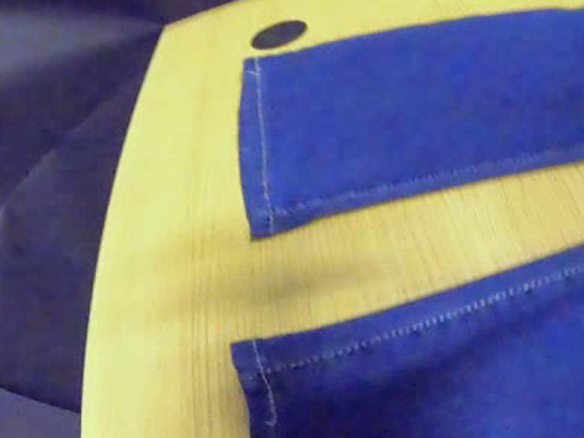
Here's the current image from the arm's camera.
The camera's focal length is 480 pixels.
**distance the cuff at <273, 426> and the table at <158, 354>
(in centimetres)**
7.9 centimetres

**Compute the depth of the cuff at <273, 426> in camera coordinates. (in centimetres)**
17.6 centimetres

**Which sits in front relative to the camera, the table at <158, 354> or point <372, 47>?**
the table at <158, 354>

**I'd like to know which is nearer the camera: point <494, 426> or point <56, 254>.**
point <494, 426>

**Estimate depth: point <18, 339>. (in centimetres)**
44.8 centimetres

**Ranking point <286, 168> and point <98, 58> by distance from the camera, which comes out farther?**
point <98, 58>

**Q: distance between point <56, 254> and point <18, 339> in centimetres?**
12.1 centimetres

**Could you estimate how far point <84, 185> is from the camera in centimetres?**
52.0 centimetres

